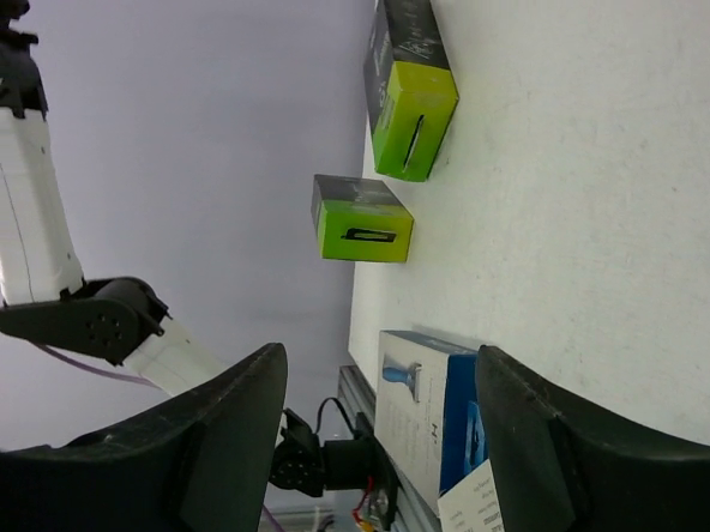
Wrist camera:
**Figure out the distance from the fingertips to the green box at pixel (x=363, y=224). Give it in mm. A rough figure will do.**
372 mm

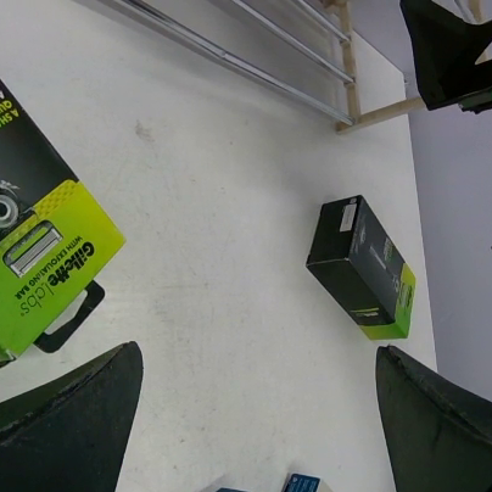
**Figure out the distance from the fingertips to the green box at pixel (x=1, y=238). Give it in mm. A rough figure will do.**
164 mm

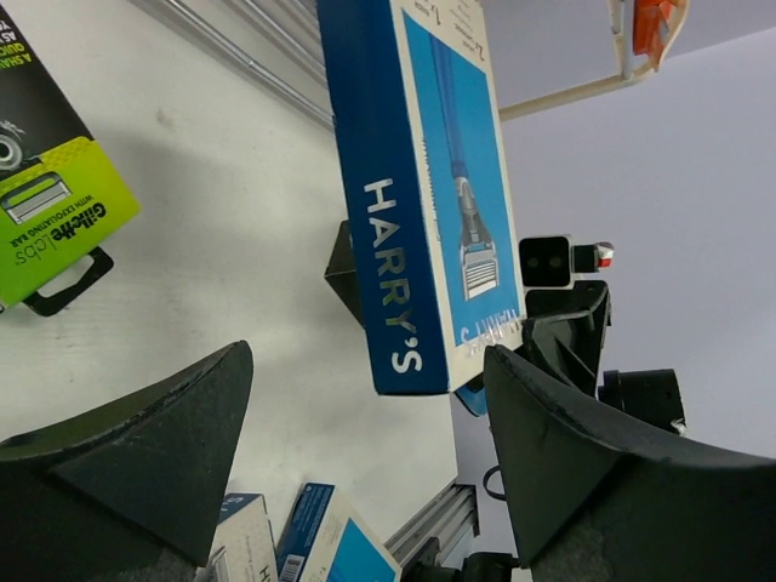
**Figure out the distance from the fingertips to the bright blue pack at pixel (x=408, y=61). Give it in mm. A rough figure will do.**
111 mm

